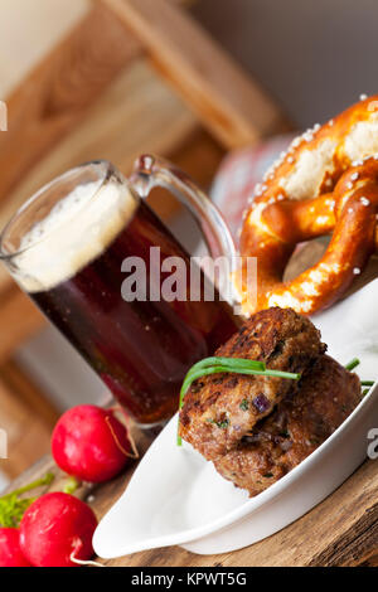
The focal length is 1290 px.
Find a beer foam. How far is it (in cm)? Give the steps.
Pixel: (72, 234)
Edges: (18, 282), (127, 188)
Size in pixels = √((127 − 18)² + (282 − 188)²) = 144 px
Real size ≈ 7.0 cm
Distance from the camera = focal length × real size / size in pixels = 1290 × 7.0 / 144 = 62.7 cm
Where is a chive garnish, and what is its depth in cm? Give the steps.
Pixel: (231, 368)
Edges: (183, 382), (299, 374)
Size in pixels = √((299 − 183)² + (382 − 374)²) = 116 px
Real size ≈ 4.6 cm
Distance from the camera = focal length × real size / size in pixels = 1290 × 4.6 / 116 = 51.2 cm
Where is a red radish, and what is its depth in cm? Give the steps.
Pixel: (91, 444)
Edges: (59, 420), (122, 467)
Size in pixels = √((122 − 59)² + (467 − 420)²) = 79 px
Real size ≈ 4.1 cm
Distance from the camera = focal length × real size / size in pixels = 1290 × 4.1 / 79 = 66.9 cm
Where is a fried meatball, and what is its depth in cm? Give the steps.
Pixel: (248, 393)
Edges: (192, 444), (305, 318)
Size in pixels = √((305 − 192)² + (444 − 318)²) = 169 px
Real size ≈ 6.8 cm
Distance from the camera = focal length × real size / size in pixels = 1290 × 6.8 / 169 = 51.9 cm
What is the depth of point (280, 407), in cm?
51.1
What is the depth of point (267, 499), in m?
0.495
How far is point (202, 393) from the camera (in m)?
0.528
